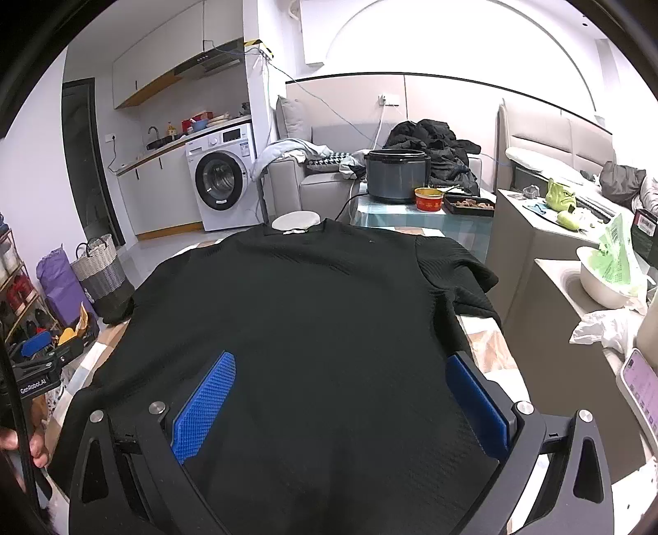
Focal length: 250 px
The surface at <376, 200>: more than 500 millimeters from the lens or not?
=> yep
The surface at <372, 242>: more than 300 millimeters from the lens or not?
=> yep
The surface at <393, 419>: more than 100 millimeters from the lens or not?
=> yep
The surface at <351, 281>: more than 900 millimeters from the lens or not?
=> nope
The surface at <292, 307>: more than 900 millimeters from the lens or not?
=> nope
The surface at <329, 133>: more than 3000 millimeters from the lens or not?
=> nope
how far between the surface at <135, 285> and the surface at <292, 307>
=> about 1956 millimeters
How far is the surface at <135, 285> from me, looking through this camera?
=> about 1532 millimeters
